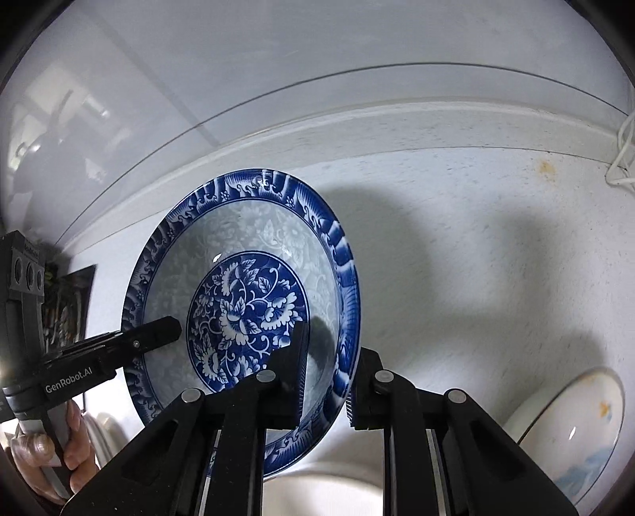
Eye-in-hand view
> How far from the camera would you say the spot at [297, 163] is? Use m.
That's 0.235 meters.
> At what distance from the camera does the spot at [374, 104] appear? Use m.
Close to 0.168 meters.
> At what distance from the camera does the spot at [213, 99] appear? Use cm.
I'd estimate 16.5 centimeters.
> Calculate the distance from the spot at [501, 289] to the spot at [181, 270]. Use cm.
Estimated: 23.3 centimeters.
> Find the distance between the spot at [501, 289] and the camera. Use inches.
5.5 inches or so.
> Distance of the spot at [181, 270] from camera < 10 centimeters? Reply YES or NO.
NO
